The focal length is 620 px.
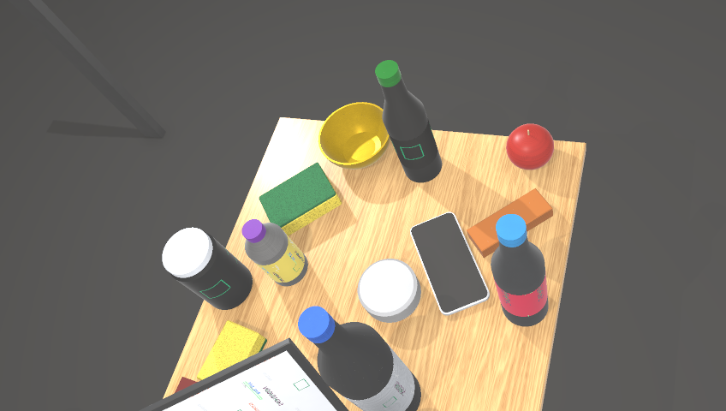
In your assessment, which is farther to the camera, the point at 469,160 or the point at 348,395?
the point at 469,160

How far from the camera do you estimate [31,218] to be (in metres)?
2.34

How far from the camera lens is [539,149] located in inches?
34.23

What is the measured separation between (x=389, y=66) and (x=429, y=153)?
0.560 feet

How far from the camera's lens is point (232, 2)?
262.4 centimetres

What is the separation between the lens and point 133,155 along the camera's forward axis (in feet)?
7.72

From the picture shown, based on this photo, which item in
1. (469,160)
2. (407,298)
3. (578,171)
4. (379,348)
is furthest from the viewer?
(469,160)

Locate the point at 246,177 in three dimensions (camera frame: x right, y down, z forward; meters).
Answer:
(-0.402, -0.096, 2.143)

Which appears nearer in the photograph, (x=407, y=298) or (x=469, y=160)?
(x=407, y=298)

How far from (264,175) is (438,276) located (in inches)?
14.31

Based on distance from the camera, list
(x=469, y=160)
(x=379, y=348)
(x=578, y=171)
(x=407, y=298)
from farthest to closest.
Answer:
(x=469, y=160) > (x=578, y=171) > (x=407, y=298) > (x=379, y=348)

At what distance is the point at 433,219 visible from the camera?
3.001ft

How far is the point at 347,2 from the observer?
242.6cm

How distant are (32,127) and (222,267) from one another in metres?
2.14

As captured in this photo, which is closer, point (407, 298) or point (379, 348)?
point (379, 348)

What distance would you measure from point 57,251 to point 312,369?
6.028 ft

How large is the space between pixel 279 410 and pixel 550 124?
143.5 centimetres

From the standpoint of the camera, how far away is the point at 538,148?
86.9cm

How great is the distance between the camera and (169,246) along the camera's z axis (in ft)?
2.82

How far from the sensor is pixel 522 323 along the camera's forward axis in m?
0.80

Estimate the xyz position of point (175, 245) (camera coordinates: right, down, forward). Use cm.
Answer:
(-25.8, 5.5, 85.8)

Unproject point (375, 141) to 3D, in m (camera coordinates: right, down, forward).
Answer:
(0.020, -0.104, 1.019)

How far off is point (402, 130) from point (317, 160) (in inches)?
9.31
